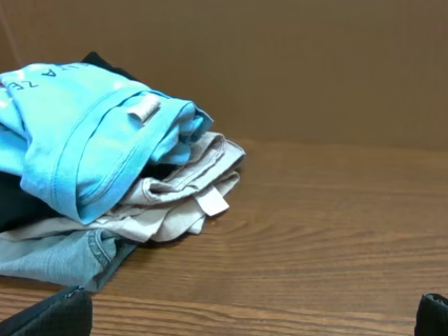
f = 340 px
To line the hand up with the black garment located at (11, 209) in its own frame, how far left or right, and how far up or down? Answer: 20.9 cm left, then 7.3 cm down.
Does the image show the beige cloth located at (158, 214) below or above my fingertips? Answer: Above.
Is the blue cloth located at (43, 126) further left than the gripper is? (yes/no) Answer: Yes.
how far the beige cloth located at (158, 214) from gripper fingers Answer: About 27.0 cm.
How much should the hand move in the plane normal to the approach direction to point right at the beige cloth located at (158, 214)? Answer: 10.0 cm left, then 10.7 cm down.
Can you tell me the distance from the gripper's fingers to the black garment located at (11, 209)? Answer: About 28.4 cm.
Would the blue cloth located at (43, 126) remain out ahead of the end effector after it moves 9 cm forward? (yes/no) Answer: Yes.
